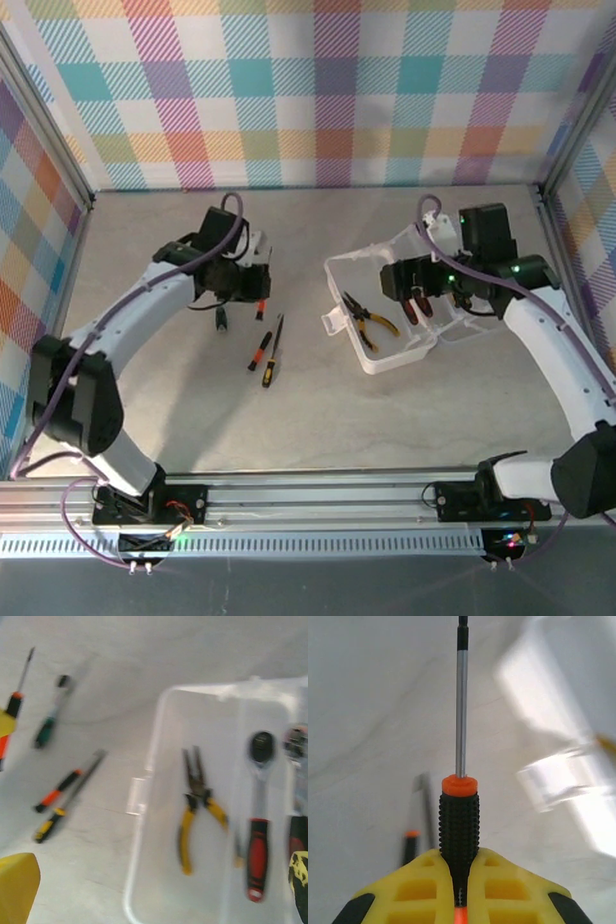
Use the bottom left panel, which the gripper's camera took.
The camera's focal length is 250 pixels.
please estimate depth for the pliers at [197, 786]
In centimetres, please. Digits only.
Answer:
32.3
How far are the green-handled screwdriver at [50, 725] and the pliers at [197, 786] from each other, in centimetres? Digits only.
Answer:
29.1
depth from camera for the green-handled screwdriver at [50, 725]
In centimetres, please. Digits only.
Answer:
45.2
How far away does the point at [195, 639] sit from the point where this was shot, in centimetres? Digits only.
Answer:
40.5
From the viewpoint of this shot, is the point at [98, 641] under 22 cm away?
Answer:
Nope.
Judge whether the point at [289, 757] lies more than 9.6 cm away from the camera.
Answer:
Yep.
